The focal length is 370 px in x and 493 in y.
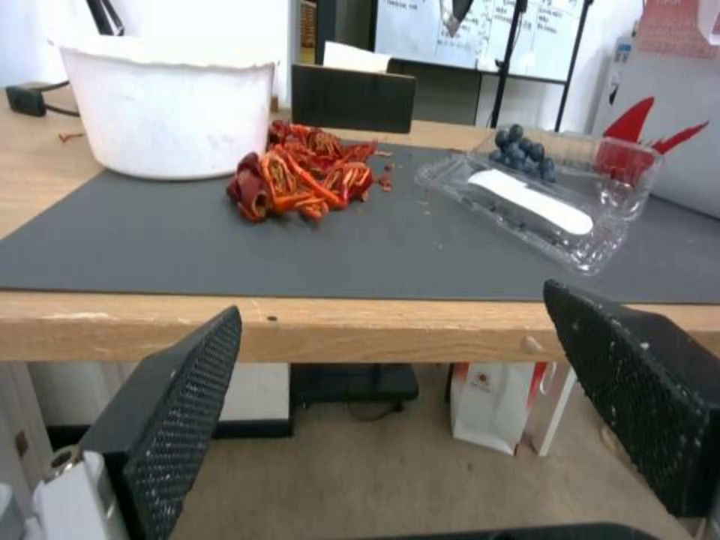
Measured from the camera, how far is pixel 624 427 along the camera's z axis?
0.281 ft

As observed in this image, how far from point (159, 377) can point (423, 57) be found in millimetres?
2631

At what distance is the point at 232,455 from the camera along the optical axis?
3.534ft

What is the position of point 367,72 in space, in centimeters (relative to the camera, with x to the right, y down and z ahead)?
(1.3, -27.1, 65.6)

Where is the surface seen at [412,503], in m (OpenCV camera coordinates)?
(0.150, 0.493, 1.026)

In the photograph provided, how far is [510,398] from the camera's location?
110.5 centimetres

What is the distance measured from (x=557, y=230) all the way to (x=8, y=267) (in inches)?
16.65

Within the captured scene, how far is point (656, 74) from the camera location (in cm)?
50.1

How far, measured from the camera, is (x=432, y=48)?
2.414 m

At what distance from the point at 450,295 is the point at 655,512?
1.281 metres

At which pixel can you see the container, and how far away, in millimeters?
[540,194], 377 millimeters

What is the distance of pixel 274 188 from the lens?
1.155ft

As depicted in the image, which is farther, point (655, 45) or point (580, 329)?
point (655, 45)

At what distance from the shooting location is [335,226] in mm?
329

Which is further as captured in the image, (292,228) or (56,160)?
(56,160)

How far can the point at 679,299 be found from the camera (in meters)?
0.289

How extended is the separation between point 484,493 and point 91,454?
1.184m

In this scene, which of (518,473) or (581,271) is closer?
(581,271)
